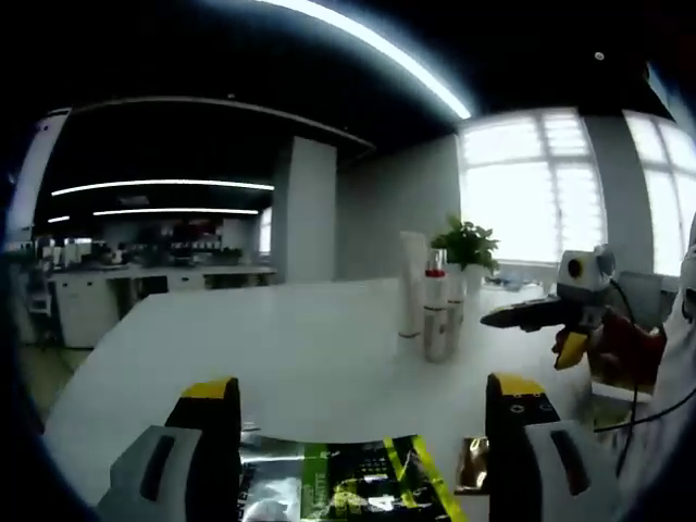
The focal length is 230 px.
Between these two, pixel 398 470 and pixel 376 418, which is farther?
pixel 376 418

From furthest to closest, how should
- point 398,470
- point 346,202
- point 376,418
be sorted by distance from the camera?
1. point 346,202
2. point 376,418
3. point 398,470

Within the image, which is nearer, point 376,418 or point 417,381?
point 376,418

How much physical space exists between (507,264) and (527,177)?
1000 millimetres

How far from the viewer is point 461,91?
6.023ft

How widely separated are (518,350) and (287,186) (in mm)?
2993

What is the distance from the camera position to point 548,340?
0.305 m

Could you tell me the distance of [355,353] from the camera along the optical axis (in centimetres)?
31.6

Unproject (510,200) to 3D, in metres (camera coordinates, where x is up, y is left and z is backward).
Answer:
(0.798, -1.645, -2.010)

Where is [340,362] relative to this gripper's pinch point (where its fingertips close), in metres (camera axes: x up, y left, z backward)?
(-0.065, 0.021, -0.162)

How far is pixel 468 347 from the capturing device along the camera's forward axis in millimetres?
323

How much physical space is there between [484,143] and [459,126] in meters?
0.442

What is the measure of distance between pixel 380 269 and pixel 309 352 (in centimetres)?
305.5

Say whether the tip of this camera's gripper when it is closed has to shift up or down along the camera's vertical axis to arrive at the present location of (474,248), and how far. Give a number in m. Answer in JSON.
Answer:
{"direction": "up", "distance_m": 0.173}

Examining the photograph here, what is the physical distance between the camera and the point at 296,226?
282.7cm

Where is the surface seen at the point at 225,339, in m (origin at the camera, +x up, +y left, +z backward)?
(-0.109, 0.221, -0.326)

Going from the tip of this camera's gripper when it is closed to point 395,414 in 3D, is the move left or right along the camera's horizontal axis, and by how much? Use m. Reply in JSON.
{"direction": "right", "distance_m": 0.035}

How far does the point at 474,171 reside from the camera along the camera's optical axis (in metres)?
2.282

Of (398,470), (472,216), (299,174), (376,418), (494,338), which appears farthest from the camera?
(299,174)

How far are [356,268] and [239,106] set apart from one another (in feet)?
9.479

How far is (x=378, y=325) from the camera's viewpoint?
460mm

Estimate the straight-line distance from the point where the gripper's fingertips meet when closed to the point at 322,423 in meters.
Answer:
0.088

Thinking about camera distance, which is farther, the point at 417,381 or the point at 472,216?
the point at 472,216

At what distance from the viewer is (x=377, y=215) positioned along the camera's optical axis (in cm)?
331.3

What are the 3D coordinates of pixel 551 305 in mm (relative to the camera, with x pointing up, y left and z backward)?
(-40, -253, -221)

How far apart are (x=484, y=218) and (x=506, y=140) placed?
1007mm

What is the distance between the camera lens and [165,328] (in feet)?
1.057
